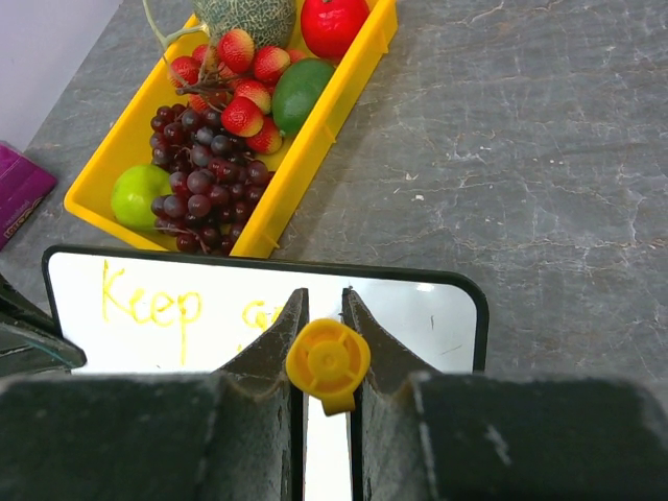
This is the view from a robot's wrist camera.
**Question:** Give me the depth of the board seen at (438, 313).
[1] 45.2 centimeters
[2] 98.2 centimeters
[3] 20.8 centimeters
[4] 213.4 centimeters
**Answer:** 3

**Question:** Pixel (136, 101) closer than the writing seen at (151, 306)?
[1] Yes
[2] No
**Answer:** 2

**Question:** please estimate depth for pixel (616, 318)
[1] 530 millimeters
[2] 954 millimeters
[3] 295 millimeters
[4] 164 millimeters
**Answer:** 3

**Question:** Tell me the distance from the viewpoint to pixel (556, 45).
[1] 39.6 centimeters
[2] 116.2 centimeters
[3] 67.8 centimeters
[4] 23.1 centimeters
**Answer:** 1

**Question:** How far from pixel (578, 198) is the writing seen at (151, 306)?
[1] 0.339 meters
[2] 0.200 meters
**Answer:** 1

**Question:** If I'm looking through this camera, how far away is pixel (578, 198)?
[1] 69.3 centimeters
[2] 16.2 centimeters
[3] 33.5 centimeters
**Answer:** 3

